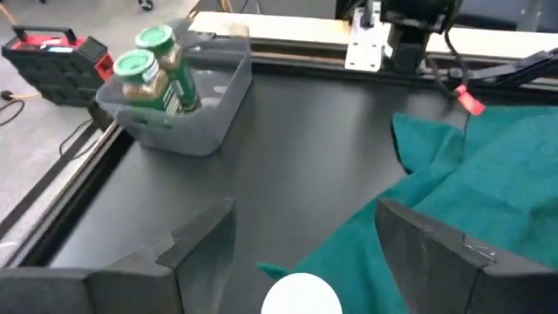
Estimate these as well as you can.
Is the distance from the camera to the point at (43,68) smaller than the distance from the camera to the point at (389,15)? no
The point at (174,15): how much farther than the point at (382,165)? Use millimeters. approx. 2114 millimetres
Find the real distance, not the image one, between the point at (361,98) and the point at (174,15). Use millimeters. approx. 2578 millimetres
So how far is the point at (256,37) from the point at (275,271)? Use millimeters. approx. 416 millimetres
